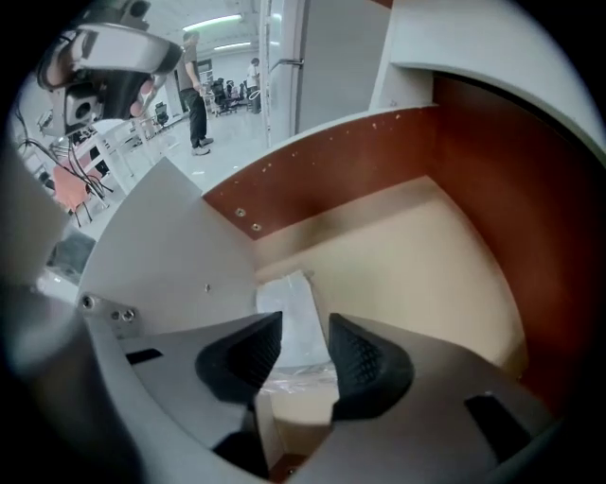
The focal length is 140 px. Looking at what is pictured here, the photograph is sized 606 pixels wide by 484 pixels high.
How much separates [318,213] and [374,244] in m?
0.08

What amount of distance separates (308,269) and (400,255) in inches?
3.87

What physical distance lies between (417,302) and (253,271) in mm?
184

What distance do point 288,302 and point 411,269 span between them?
0.13 meters

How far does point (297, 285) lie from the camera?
5.83 inches

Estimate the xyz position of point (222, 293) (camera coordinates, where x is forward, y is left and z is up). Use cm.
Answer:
(12.0, 7.8, -4.8)

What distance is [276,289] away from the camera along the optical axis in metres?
0.15

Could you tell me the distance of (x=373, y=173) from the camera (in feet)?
0.48

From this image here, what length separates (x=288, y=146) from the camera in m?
0.11

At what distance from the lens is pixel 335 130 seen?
10.5cm

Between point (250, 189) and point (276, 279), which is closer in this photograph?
point (250, 189)

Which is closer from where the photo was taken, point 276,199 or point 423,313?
point 423,313

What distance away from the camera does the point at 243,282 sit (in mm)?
155

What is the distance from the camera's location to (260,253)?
0.19 meters

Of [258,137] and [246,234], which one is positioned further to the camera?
[258,137]

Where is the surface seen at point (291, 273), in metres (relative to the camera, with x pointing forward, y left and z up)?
(0.158, 0.015, -0.035)

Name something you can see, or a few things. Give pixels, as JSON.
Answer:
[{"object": "clear packet", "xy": [295, 307]}]

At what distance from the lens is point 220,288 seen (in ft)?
0.39
